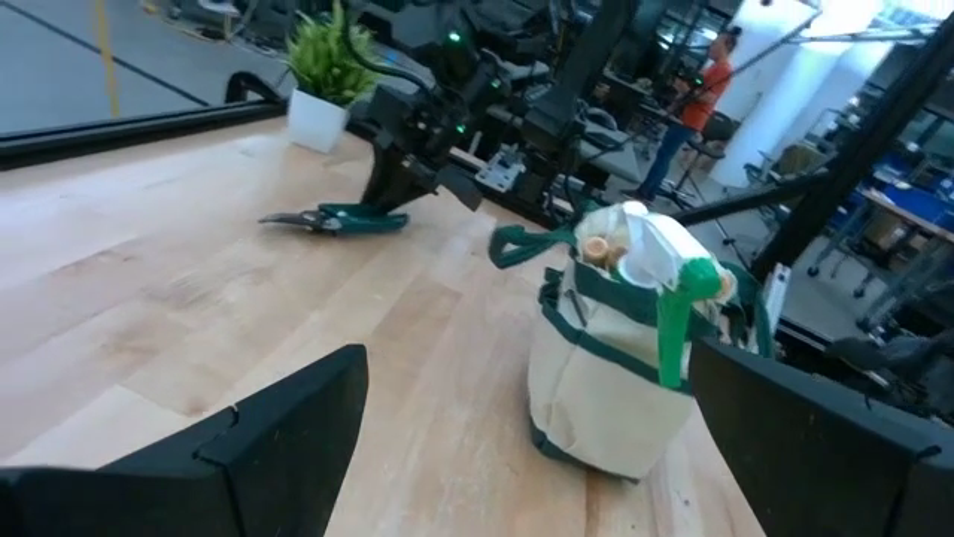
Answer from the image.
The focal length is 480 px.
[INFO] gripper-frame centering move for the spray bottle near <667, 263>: 8.1 centimetres right / 2.1 centimetres down
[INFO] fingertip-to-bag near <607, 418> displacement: 6.9 centimetres right / 13.4 centimetres down / 15.7 centimetres forward
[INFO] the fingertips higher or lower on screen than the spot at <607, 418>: higher
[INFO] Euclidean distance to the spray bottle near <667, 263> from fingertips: 15.2 centimetres
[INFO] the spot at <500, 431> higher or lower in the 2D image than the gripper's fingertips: lower
